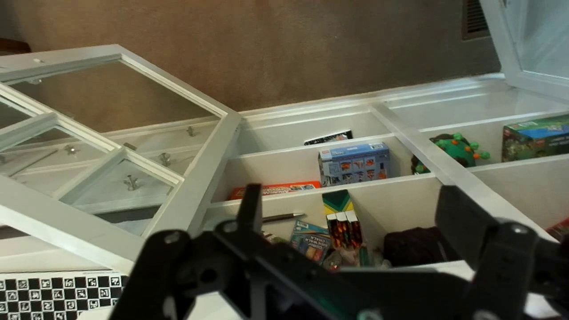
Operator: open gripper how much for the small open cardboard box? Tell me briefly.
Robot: Approximately 61 millimeters.
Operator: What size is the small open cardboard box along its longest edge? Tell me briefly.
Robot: 122 millimeters end to end.
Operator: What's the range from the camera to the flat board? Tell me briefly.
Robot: Roughly 568 millimeters.
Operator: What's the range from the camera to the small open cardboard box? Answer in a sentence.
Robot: I'd estimate 653 millimeters.
